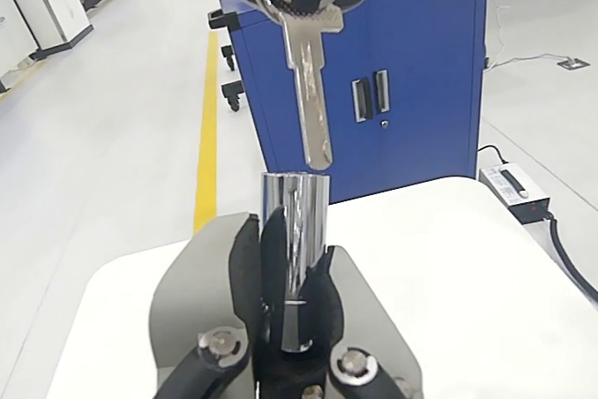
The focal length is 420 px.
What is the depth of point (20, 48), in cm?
507.7
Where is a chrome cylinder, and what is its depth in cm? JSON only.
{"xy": [294, 199], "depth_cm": 11.6}
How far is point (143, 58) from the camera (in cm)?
415.9
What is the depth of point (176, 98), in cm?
306.9
